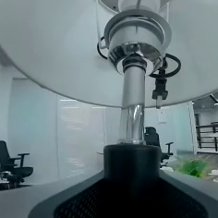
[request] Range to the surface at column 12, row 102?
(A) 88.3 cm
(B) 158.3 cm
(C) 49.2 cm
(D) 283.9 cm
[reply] D
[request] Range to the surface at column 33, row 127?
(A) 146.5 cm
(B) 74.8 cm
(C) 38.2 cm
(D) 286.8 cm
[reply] D
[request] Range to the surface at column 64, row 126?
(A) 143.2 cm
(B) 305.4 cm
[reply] B
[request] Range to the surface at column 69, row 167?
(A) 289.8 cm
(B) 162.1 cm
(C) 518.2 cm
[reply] A
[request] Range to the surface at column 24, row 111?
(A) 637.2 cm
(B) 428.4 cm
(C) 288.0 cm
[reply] C
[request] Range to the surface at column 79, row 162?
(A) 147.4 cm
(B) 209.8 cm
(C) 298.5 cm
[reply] C
